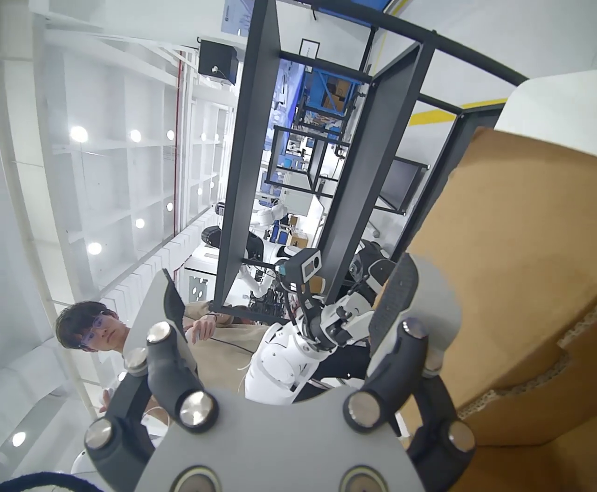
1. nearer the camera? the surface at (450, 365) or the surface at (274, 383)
The surface at (450, 365) is closer.
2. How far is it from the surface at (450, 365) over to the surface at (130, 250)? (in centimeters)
They're about 519.1 centimeters apart.
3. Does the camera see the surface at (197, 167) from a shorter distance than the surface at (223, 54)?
No
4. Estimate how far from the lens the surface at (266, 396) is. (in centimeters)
That's 39.0 centimeters.
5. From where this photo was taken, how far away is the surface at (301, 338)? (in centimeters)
I'd say 33.5 centimeters.
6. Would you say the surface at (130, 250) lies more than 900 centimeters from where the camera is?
No
